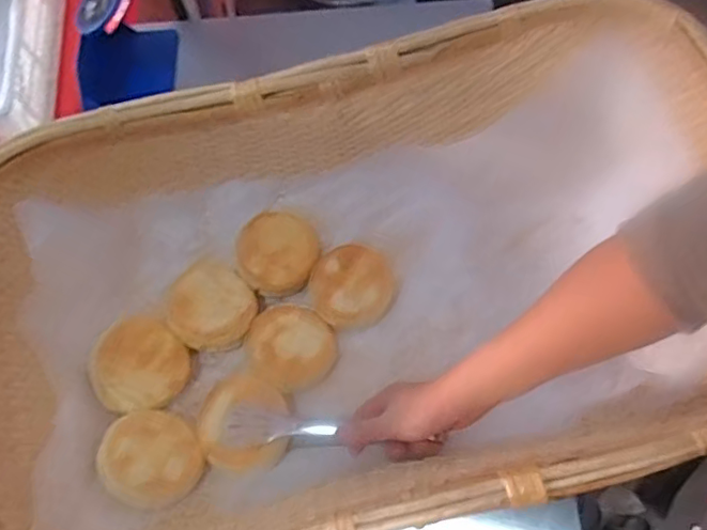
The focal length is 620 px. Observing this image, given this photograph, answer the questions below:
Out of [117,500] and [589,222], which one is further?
[589,222]

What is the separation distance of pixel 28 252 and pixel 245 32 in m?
0.540

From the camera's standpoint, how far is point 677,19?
0.582 m

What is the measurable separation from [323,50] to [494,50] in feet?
1.392

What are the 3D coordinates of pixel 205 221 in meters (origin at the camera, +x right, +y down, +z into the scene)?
(-0.182, -0.054, 0.794)

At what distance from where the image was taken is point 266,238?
0.775 meters

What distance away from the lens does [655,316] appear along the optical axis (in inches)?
18.81

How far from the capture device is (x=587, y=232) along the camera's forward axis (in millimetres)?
727

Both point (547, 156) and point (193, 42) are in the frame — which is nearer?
point (547, 156)

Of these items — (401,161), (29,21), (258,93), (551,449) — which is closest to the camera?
(551,449)

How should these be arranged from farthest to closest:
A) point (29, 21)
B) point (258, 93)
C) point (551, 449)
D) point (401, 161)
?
point (29, 21), point (401, 161), point (258, 93), point (551, 449)

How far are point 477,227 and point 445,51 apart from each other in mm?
205

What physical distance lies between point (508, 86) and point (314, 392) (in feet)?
1.394

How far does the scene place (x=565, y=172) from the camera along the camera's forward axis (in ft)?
2.373

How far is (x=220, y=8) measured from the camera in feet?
4.579

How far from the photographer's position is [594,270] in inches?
18.97

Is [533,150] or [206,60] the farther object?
[206,60]

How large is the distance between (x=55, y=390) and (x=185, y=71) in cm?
60.7

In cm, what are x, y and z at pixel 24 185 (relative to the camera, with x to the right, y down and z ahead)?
(-33.5, -8.1, 66.7)

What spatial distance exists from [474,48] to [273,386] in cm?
44.2

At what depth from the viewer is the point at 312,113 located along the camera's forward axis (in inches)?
28.36

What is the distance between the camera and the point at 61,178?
0.692 metres

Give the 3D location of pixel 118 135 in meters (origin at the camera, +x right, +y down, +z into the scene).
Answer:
(-0.257, -0.142, 0.711)
